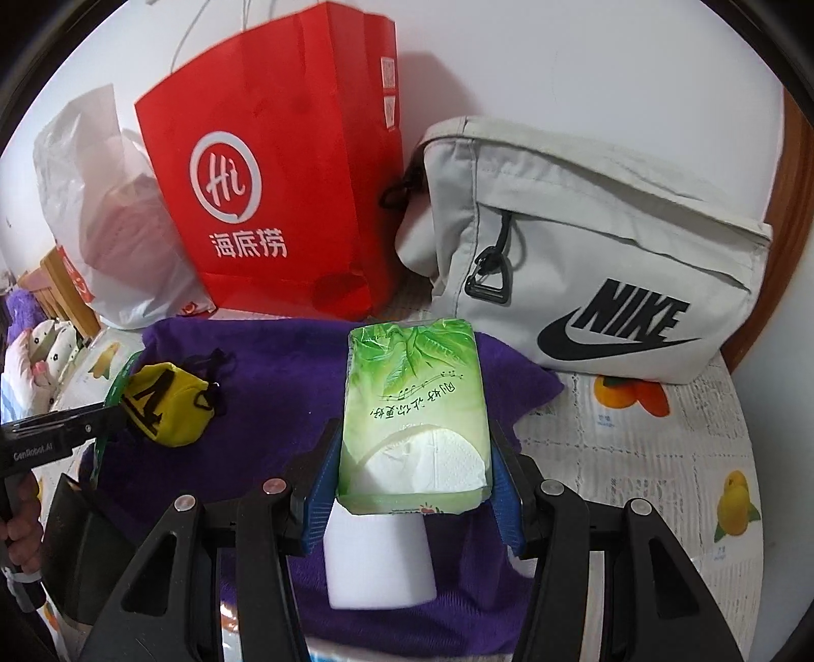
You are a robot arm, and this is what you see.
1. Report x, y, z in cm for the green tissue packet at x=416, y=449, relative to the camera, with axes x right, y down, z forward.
(0.1, 3.2, 9.5)
